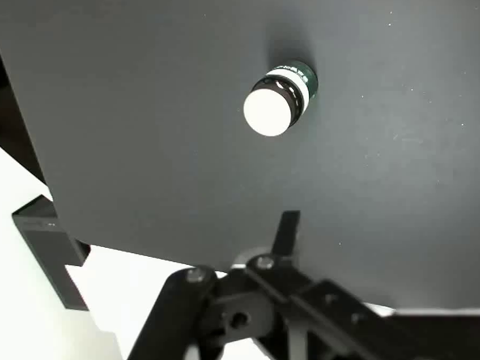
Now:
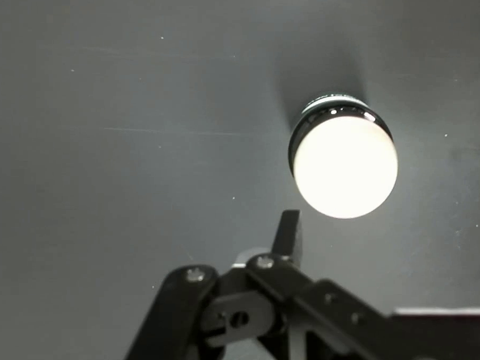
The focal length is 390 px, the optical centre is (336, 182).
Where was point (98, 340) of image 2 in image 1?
[162, 170]
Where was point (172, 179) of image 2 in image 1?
[202, 90]
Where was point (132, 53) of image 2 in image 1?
[184, 17]
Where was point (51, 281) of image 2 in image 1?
[140, 134]
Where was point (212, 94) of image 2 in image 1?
[225, 47]
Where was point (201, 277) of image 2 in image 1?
on the gripper
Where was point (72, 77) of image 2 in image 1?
[153, 26]
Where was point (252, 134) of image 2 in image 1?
[246, 72]
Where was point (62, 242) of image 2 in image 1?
[146, 114]
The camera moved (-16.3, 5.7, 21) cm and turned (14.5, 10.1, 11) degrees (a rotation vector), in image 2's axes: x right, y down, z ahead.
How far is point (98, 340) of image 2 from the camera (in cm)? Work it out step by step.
Match in image 1: (162, 170)
Lens distortion: small
Without the rotation = (162, 170) rotated by (-14.5, -10.1, -11) degrees = (74, 320)
Parallax in x = 74 − 98 = -24 px
Pixels from centre = 74 − 336 = -262 px
Depth = (focal length × move right − pixels from centre × move ahead) ÷ parallax = (390 × (-16.3) − (-262) × 21) ÷ (-24) = (-6357 − (-5502)) ÷ (-24) = -855 ÷ (-24) = 35.6 cm
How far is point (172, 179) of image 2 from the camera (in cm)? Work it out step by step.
Match in image 1: (202, 90)
Lens distortion: small
Without the rotation = (202, 90) rotated by (-14.5, -10.1, -11) degrees = (116, 222)
Parallax in x = 116 − 172 = -56 px
Pixels from centre = 116 − 336 = -220 px
Depth = (focal length × move right − pixels from centre × move ahead) ÷ parallax = (390 × (-16.3) − (-220) × 21) ÷ (-56) = (-6357 − (-4620)) ÷ (-56) = -1737 ÷ (-56) = 31.0 cm
